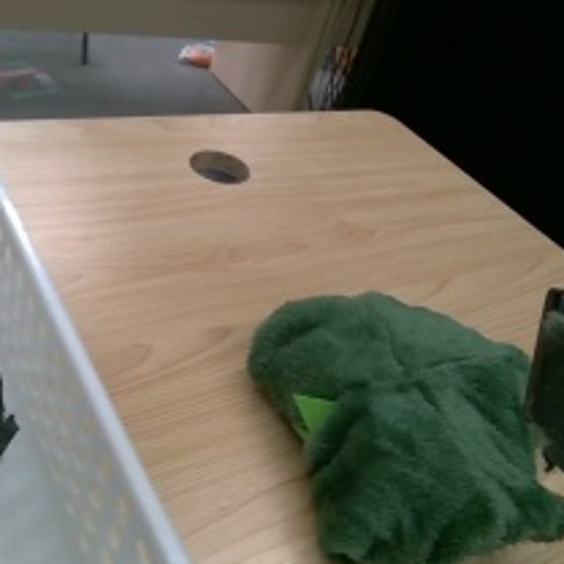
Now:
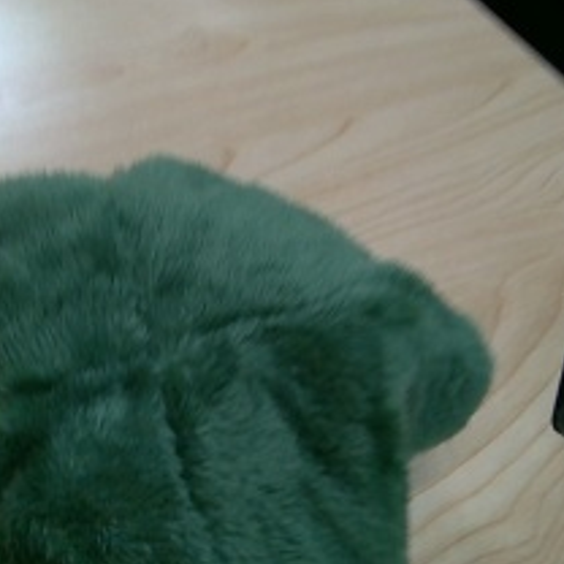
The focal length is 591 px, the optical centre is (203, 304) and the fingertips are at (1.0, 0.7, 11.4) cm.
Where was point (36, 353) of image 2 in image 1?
[353, 373]
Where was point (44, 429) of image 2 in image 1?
[366, 403]
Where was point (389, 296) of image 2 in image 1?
[513, 355]
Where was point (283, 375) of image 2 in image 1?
[469, 387]
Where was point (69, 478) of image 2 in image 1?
[387, 422]
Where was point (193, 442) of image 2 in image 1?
[438, 409]
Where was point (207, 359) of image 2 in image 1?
[435, 377]
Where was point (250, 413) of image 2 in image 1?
[458, 401]
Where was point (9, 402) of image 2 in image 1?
[346, 393]
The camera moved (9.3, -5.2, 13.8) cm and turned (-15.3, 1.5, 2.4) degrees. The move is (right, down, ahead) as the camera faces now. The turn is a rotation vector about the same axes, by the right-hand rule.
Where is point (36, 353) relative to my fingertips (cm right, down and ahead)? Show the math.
In image 1: (353, 373)
Lens distortion: small
With the camera's turn undone = (353, 373) rotated by (15.3, -1.5, -2.4) degrees = (337, 208)
Shift in x = 337 - 36 = 301 px
Pixels from centre = 337 - 203 = 134 px
Depth = (focal length * move right - pixels from centre * move ahead) / shift = (591 * 9.3 - 134 * 13.8) / 301 = (5496.3 - 1849.2) / 301 = 3647.1 / 301 = 12.1 cm
Right of the camera = (x - centre x) * depth / focal length = (36 - 203) * 12.1 / 591 = -3.4 cm
Down from the camera = (y - centre y) * depth / focal length = (353 - 304) * 12.1 / 591 = 1.0 cm
From the fingertips = (right, down, depth) - fingertips = (-3.4, 1.0, 12.1) - (1.0, 0.7, 11.4) = (-4.4, 0.3, 0.7) cm
Between the fingers? maybe
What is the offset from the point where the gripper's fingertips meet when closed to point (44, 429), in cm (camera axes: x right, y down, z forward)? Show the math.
In image 1: (366, 403)
Lens distortion: small
With the camera's turn undone = (366, 403) rotated by (15.3, -1.5, -2.4) degrees = (349, 237)
Shift in x = 349 - 44 = 305 px
Pixels from centre = 349 - 203 = 146 px
Depth = (focal length * move right - pixels from centre * move ahead) / shift = (591 * 9.3 - 146 * 13.8) / 305 = (5496.3 - 2014.8) / 305 = 3481.5 / 305 = 11.4 cm
Right of the camera = (x - centre x) * depth / focal length = (44 - 203) * 11.4 / 591 = -3.1 cm
Down from the camera = (y - centre y) * depth / focal length = (429 - 304) * 11.4 / 591 = 2.4 cm
From the fingertips = (right, down, depth) - fingertips = (-3.1, 2.4, 11.4) - (1.0, 0.7, 11.4) = (-4.1, 1.7, 0.0) cm
Between the fingers? maybe
